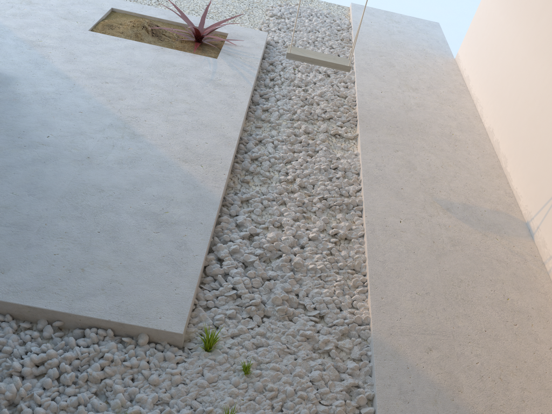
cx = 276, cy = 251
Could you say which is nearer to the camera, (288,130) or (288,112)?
(288,130)

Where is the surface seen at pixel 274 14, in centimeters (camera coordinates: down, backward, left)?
(-248, -497, 2)

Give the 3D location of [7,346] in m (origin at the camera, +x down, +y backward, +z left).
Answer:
(0.37, -1.86, 1.05)

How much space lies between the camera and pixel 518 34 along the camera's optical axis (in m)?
3.64

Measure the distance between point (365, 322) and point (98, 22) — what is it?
3309mm

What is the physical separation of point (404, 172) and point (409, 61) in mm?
1984

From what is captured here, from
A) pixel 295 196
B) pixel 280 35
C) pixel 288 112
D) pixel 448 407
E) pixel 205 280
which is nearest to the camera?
pixel 448 407

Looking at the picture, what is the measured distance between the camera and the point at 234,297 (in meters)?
2.22

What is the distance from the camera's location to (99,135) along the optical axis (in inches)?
110

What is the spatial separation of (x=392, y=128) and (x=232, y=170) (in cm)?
140

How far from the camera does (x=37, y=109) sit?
9.36 feet

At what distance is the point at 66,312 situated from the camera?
191 cm

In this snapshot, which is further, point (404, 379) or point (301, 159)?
point (301, 159)

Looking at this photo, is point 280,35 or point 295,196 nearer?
point 295,196

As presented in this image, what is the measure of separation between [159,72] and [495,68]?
107 inches

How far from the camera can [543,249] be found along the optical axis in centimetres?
282

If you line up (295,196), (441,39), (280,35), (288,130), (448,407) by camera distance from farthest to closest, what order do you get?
(441,39) > (280,35) > (288,130) > (295,196) > (448,407)

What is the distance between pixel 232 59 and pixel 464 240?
7.56 ft

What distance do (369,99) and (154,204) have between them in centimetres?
223

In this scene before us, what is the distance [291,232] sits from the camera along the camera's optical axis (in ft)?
8.45

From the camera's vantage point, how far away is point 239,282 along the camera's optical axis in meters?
2.24

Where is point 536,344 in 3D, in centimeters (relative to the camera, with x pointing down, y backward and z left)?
(45, -233, -127)

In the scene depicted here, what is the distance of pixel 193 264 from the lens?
221cm
